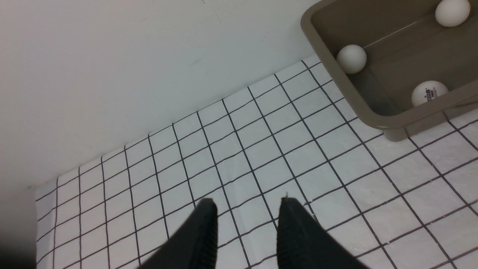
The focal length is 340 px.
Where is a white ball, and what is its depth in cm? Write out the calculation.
Pixel: (352, 55)
Edges: (343, 47), (361, 70)
Size in pixels = √((361 − 343)² + (70 − 47)²) = 29 px
Physical size ≈ 4.0 cm
Depth = focal length × physical size / size in pixels = 340 × 4.0 / 29 = 46.9 cm
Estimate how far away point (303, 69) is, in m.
0.53
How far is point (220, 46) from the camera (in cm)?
49.5
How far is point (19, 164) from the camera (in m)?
0.57
